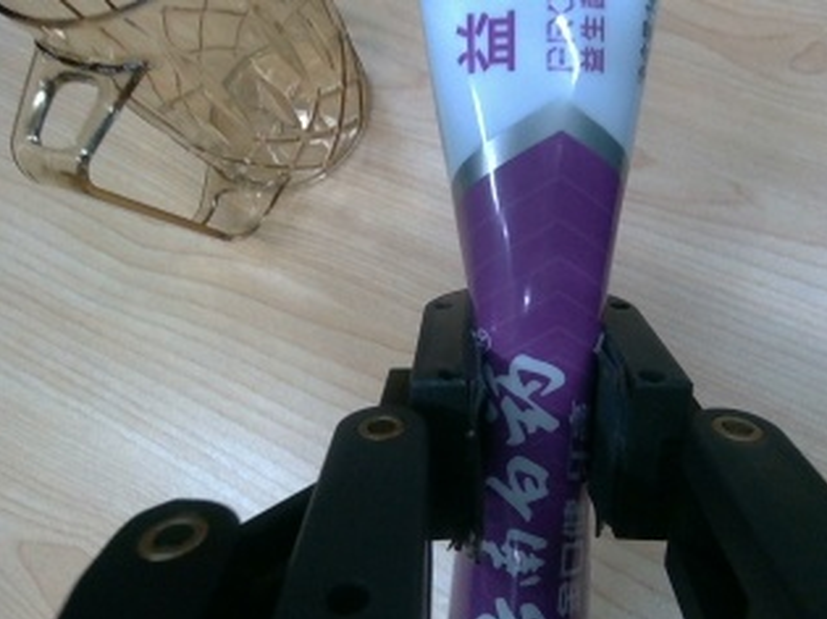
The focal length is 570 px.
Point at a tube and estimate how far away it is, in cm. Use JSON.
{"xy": [536, 59], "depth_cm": 7.4}
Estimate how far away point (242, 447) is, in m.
0.203
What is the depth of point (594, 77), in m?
0.075
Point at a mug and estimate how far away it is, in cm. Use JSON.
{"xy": [234, 72], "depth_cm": 15.4}
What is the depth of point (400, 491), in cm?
6.0
